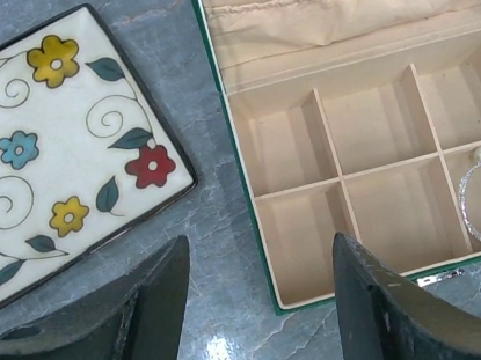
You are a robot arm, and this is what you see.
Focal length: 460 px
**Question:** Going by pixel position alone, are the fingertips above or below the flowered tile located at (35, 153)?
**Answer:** below

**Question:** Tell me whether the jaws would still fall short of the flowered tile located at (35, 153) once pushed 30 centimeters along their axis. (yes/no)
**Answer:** no

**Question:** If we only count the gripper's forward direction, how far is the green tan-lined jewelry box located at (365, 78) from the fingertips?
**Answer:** approximately 23.1 centimeters

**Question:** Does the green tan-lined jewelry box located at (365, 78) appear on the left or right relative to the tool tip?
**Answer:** right

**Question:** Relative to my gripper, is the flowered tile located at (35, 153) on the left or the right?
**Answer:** left

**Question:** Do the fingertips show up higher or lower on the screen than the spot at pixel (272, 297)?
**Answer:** higher

